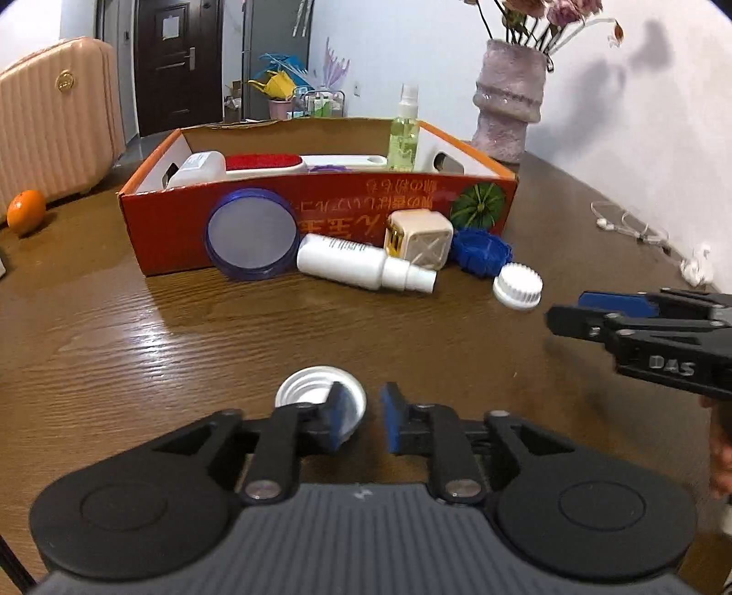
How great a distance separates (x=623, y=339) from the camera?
125 millimetres

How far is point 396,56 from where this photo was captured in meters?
1.193

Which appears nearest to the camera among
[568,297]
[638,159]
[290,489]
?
[290,489]

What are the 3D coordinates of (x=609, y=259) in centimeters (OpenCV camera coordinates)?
(29.7, -5.6, 33.4)

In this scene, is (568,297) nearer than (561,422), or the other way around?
(561,422)

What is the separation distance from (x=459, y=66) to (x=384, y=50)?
0.596 m

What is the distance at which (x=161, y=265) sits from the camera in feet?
0.747

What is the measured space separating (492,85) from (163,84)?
4.496 meters

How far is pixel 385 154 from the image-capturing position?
1.445 feet

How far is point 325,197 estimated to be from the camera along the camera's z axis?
0.759ft

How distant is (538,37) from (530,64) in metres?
0.069

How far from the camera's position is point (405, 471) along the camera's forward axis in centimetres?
14.5

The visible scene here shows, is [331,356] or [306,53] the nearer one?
[331,356]

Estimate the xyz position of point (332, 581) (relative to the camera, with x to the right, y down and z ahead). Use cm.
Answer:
(-0.5, 4.0, 3.7)

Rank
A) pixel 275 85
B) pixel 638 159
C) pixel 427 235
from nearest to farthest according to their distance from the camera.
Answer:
pixel 427 235 < pixel 638 159 < pixel 275 85

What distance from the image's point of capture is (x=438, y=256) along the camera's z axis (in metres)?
0.256

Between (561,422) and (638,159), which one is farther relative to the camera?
(638,159)

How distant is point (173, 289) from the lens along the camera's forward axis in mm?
223

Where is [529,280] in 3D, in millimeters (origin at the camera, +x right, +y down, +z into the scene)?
(128, -20, 245)

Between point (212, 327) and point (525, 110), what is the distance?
0.605 metres

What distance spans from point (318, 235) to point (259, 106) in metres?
2.884

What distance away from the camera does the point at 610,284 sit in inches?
11.49

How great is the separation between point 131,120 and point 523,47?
4549 mm
